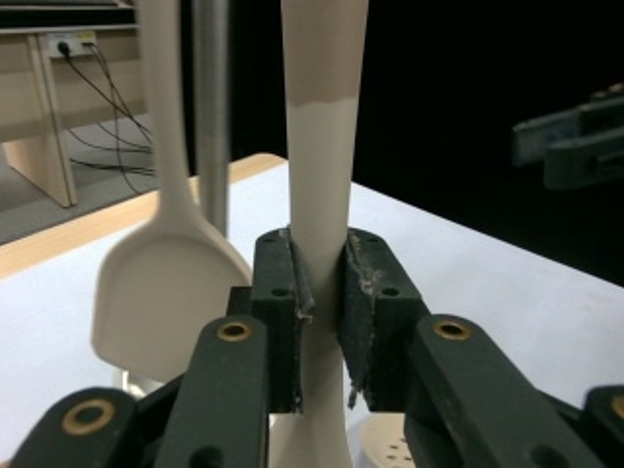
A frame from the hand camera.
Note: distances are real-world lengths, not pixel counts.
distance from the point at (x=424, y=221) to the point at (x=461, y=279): 122 mm
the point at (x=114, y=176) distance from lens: 1992 mm
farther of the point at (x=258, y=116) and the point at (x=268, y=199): The point at (x=258, y=116)
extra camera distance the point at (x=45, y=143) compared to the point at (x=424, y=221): 1026 mm
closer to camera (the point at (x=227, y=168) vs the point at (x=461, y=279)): The point at (x=227, y=168)
